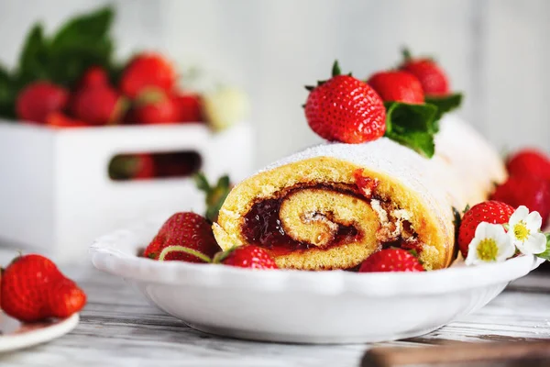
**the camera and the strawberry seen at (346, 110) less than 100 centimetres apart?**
yes

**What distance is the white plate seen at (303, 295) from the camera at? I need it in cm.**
64.7 centimetres

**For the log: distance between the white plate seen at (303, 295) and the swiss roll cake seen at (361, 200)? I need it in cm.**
9.3 centimetres

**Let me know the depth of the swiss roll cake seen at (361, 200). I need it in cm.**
72.0 centimetres

